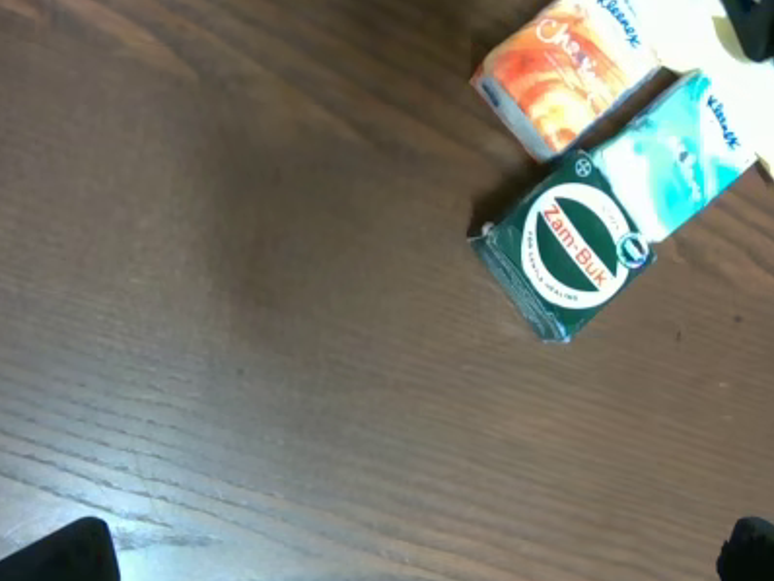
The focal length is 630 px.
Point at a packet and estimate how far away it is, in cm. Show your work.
Pixel: (557, 76)
Endpoints: (537, 18), (614, 108)
Span in the image = √((614 - 537)² + (108 - 18)²) = 118 px
Actual span ≈ 5.2 cm
Depth = focal length · actual span / span in the image = 630 · 5.2 / 118 = 27.8 cm
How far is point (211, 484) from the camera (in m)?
0.264
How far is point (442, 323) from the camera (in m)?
0.291
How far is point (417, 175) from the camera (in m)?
0.287
